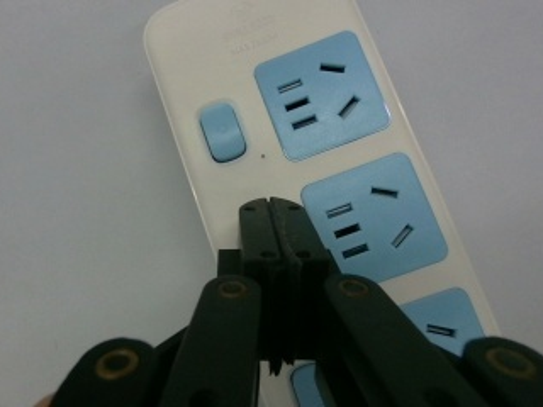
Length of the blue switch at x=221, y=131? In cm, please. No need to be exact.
2
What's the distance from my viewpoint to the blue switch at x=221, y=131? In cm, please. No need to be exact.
12
